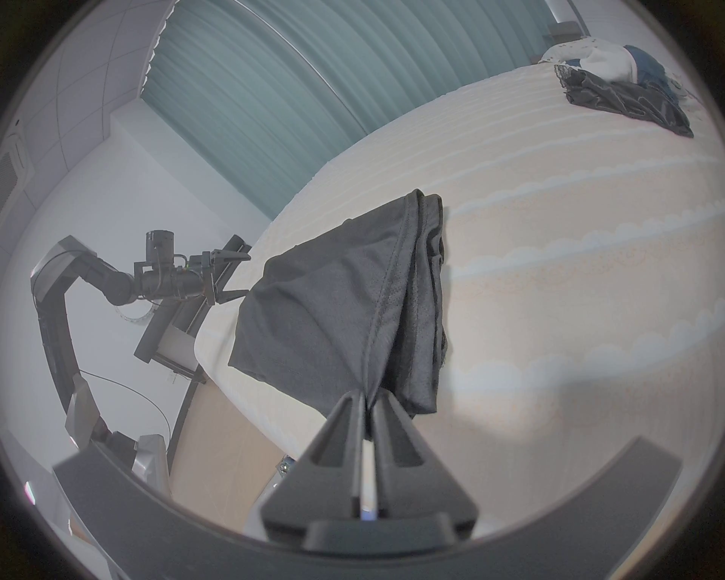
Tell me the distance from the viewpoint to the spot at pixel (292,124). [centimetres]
129 centimetres.
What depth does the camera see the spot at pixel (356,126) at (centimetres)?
125 centimetres.
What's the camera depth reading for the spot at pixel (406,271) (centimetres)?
13 centimetres.
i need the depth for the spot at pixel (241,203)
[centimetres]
202 centimetres.
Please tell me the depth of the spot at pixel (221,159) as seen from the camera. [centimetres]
163 centimetres.
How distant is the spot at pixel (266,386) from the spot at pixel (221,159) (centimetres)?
259 centimetres.
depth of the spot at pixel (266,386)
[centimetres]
19 centimetres.
